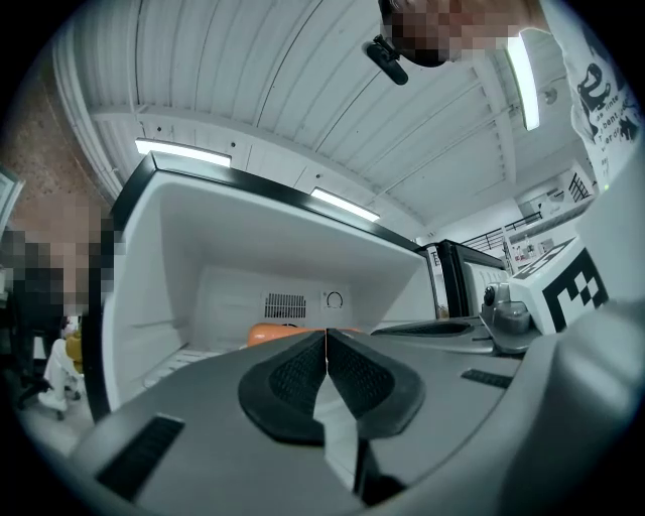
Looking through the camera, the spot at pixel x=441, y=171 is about 1.7 m away.
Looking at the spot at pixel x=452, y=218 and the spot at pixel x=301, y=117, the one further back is the spot at pixel x=452, y=218.
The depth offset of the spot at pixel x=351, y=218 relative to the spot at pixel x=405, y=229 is -3.0 m.
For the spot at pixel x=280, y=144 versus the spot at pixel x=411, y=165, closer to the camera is the spot at pixel x=280, y=144.
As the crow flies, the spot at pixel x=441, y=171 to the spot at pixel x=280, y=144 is 2.2 m.
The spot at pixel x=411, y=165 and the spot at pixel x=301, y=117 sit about 1.5 m from each other.
